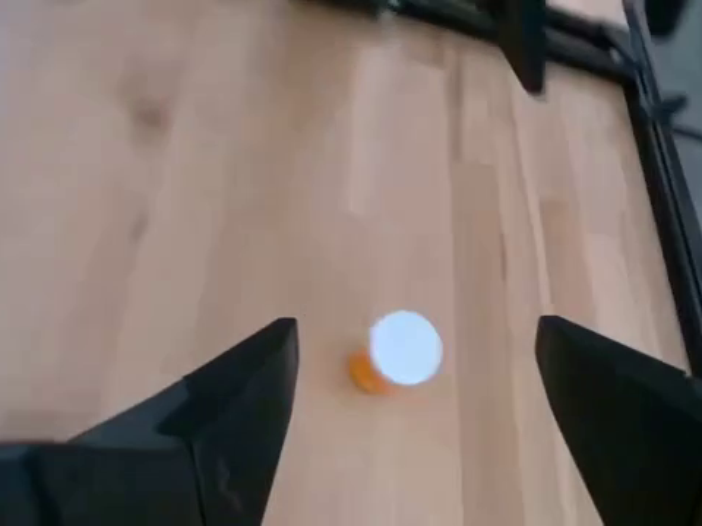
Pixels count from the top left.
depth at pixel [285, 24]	44.6 cm
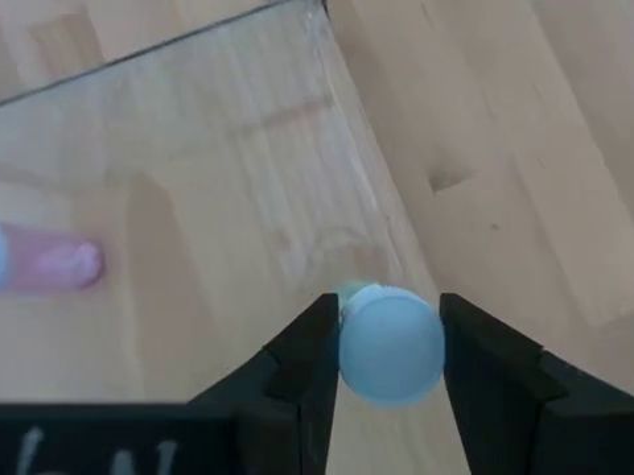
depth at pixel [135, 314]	19.4 cm
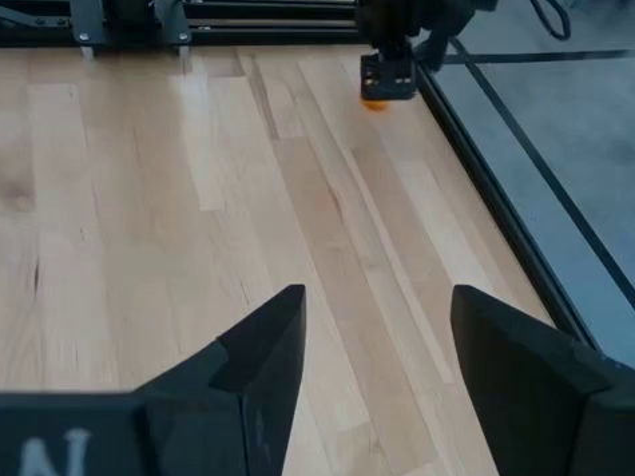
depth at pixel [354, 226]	47.5 cm
